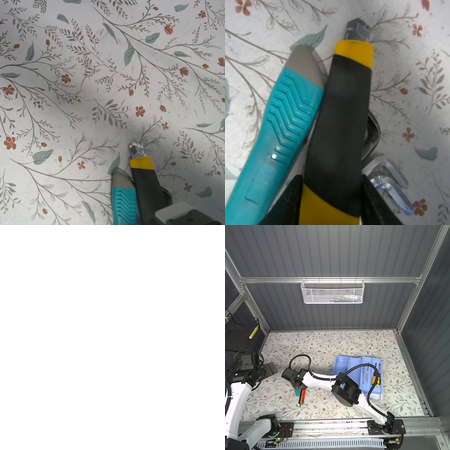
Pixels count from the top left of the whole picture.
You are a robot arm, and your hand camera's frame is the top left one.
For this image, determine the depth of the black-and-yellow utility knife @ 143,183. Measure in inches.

11 inches, roughly.

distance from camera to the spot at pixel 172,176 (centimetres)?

The camera is 31 centimetres from the spot at pixel 172,176.

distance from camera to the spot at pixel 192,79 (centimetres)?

It's roughly 36 centimetres from the lens.

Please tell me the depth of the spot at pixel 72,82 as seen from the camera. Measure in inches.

The spot at pixel 72,82 sits about 11 inches away.

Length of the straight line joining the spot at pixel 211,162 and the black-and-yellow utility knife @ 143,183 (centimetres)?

Roughly 13 centimetres in a straight line.

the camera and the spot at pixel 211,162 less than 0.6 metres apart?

Yes

